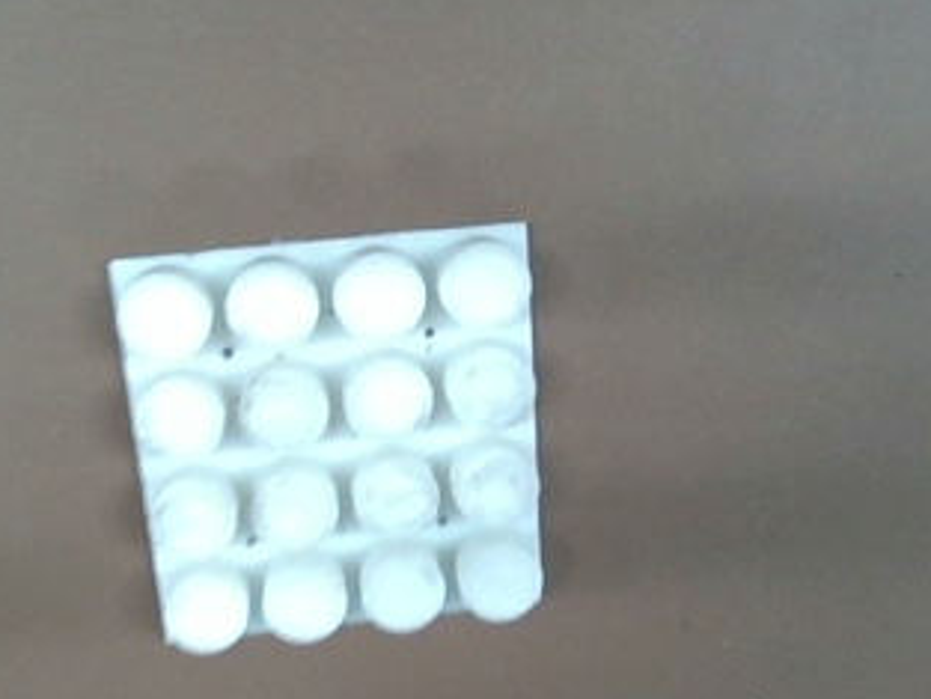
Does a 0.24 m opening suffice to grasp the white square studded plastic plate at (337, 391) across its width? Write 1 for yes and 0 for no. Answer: 1
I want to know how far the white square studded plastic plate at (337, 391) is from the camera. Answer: 36.5 cm
